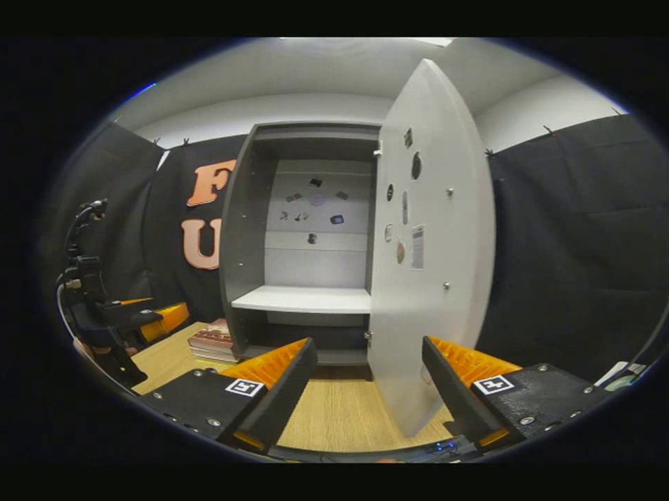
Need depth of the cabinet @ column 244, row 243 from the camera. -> Around 65.3cm.
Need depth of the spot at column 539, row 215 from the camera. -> Around 73.3cm.
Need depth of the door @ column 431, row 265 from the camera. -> Around 20.6cm.
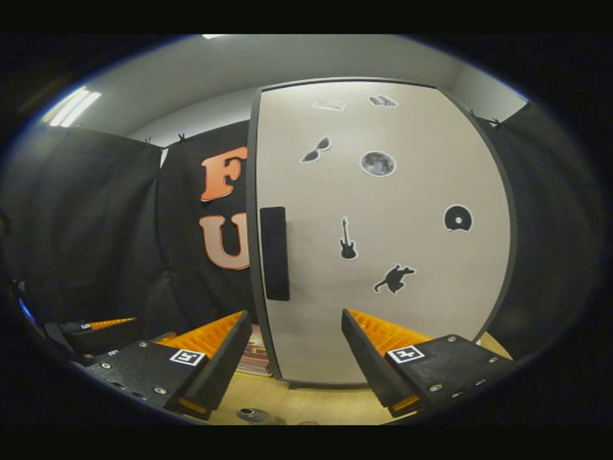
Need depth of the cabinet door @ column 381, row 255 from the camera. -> Around 24.7cm.
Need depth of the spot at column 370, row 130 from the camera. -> Around 24.8cm.
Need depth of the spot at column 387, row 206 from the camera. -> Around 24.4cm.
